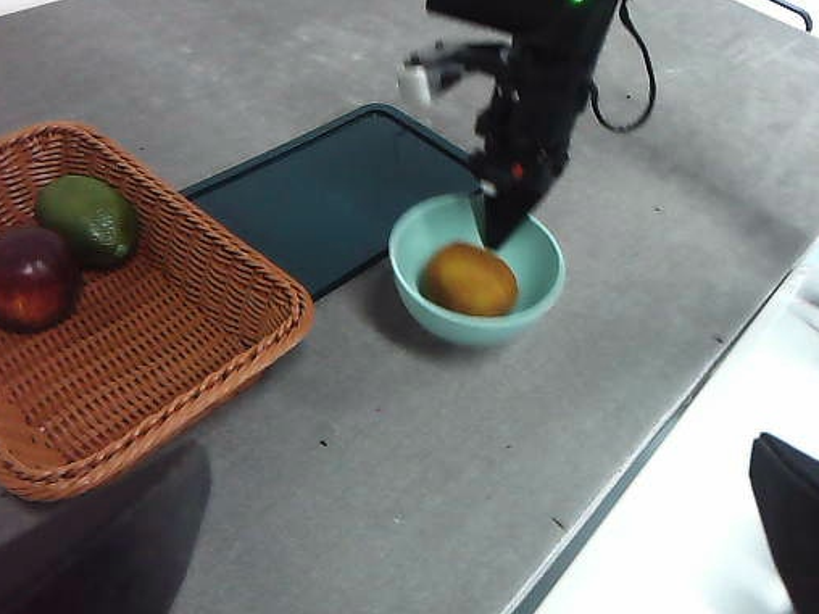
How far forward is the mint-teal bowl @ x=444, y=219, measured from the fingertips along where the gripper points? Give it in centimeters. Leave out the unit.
43.9
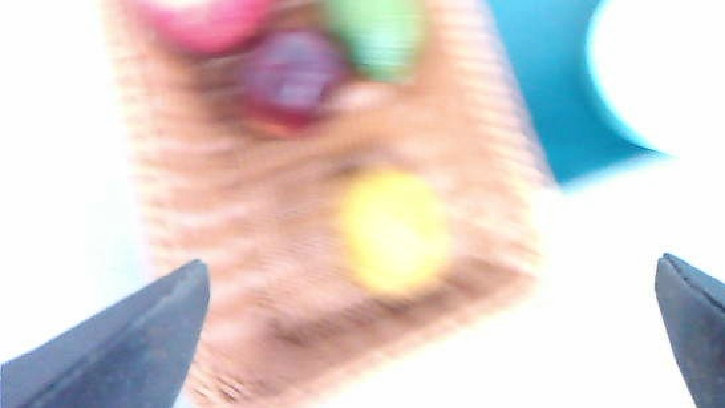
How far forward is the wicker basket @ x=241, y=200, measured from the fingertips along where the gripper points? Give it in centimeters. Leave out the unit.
21.8
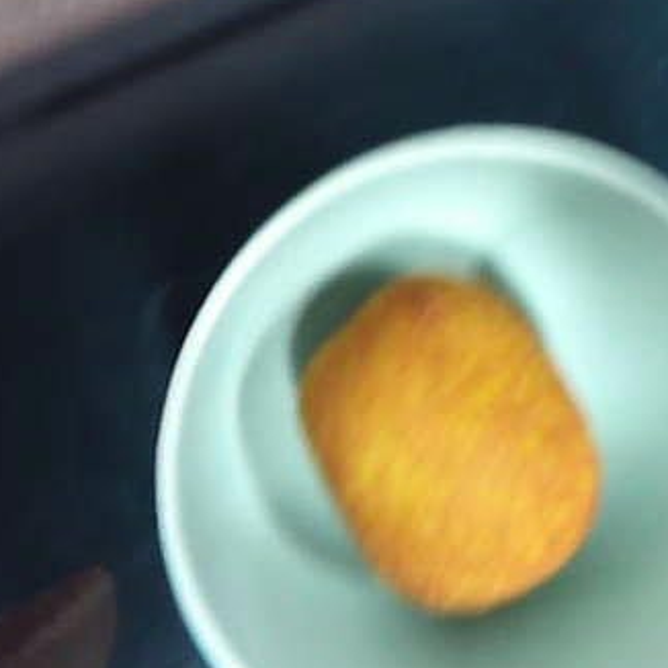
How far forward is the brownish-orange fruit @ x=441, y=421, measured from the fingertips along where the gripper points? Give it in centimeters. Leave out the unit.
6.4
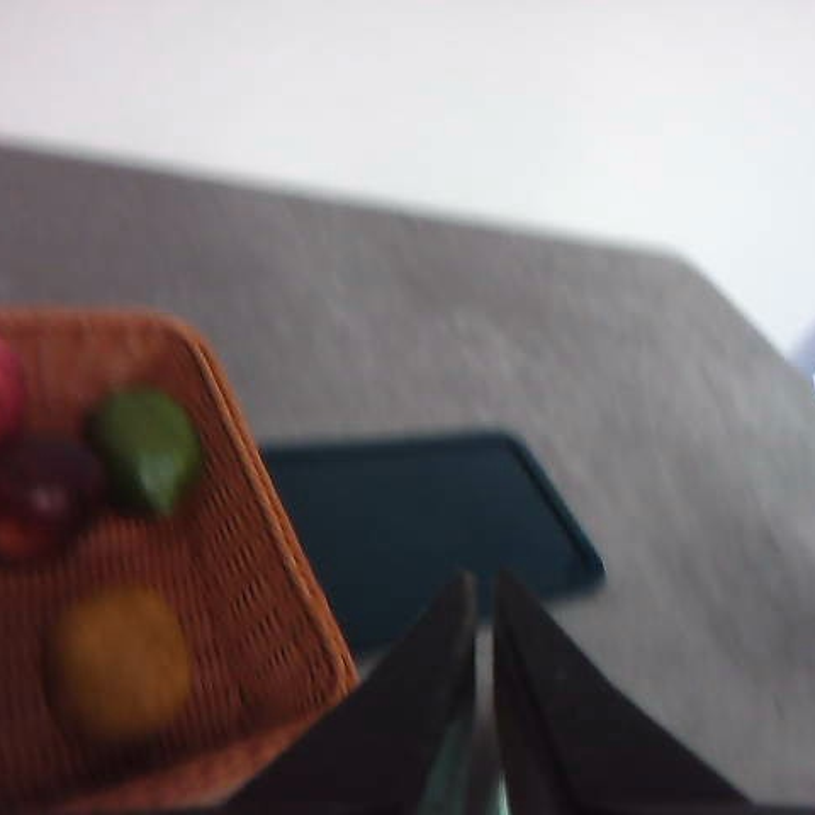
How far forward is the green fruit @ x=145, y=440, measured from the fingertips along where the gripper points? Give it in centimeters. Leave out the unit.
27.3
